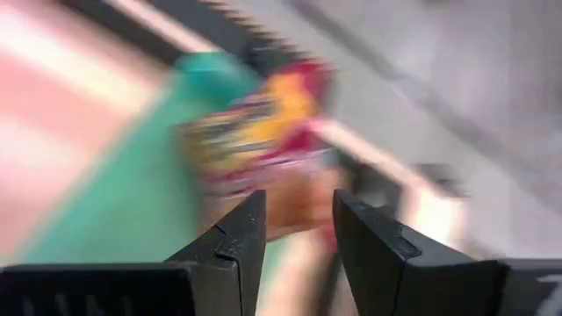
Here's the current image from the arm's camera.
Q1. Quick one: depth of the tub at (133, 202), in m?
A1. 0.22 meters.

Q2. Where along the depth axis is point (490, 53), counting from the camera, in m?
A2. 2.19 meters.

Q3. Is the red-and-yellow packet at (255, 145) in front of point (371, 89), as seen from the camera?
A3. Yes.

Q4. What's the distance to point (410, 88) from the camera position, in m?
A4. 1.71 meters.

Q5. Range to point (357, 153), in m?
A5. 0.31 meters.

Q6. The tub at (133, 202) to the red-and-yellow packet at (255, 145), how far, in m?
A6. 0.11 meters.

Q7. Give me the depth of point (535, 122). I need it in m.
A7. 2.23 meters.

